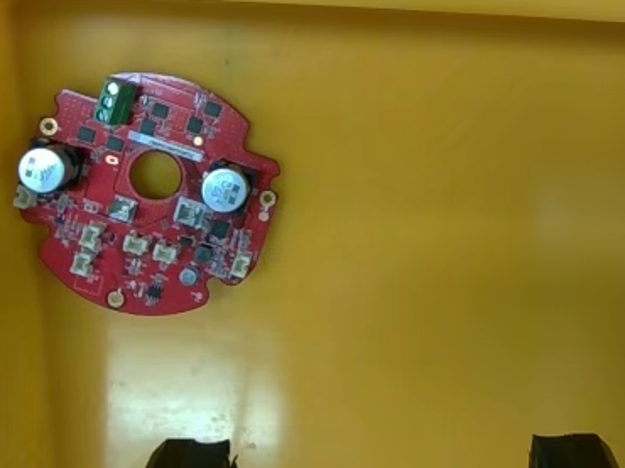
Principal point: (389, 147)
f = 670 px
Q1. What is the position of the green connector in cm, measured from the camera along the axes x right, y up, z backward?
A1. [-9.8, 1.6, -23.8]

